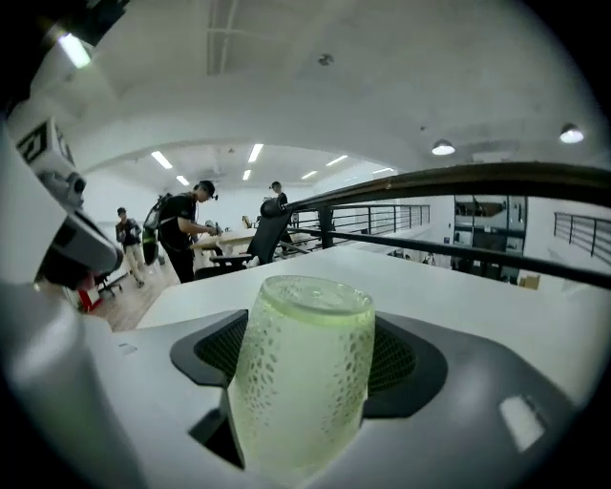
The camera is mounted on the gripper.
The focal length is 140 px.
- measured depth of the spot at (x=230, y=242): 1.25 metres
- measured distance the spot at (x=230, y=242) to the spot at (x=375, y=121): 3.70 metres
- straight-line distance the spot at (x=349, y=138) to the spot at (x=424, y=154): 3.19 metres
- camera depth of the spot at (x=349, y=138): 2.47 metres
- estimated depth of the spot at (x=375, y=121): 2.46 metres
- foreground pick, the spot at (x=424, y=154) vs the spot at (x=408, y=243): the spot at (x=408, y=243)
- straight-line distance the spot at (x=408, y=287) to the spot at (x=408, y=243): 0.28 metres
